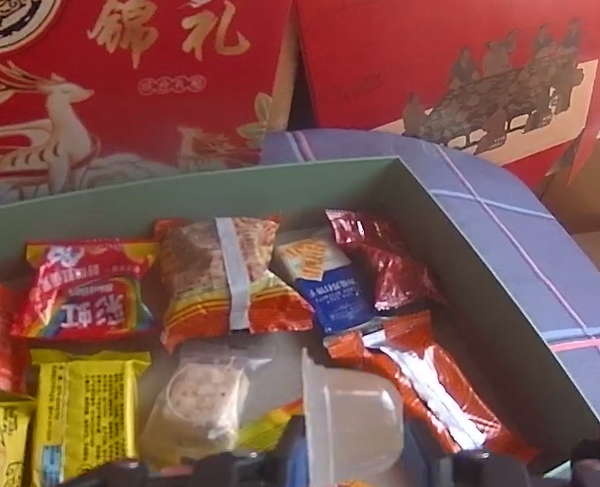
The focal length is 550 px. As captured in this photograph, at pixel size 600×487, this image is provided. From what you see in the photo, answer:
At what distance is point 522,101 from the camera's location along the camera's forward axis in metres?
0.562

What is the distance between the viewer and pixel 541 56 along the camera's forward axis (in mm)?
522

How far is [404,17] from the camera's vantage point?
436 millimetres

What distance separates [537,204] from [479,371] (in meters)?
0.308

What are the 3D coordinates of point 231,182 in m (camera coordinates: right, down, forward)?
(-0.043, -0.038, 0.337)

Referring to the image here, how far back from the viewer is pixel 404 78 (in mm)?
487

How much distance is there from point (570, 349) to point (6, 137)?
1.283ft

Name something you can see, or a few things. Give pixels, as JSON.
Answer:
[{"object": "clear jelly cup", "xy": [350, 413]}]

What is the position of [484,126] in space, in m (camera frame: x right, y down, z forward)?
(0.201, -0.133, 0.572)

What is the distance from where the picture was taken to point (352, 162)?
36.3 centimetres

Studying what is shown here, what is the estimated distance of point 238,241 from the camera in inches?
11.83

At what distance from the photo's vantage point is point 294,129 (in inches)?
20.30

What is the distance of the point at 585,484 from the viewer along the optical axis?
0.264 feet

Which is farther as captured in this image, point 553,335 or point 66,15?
point 553,335

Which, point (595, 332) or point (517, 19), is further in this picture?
point (517, 19)

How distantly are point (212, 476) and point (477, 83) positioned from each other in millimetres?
516

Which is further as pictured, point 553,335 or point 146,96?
point 553,335

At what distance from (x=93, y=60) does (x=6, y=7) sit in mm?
58
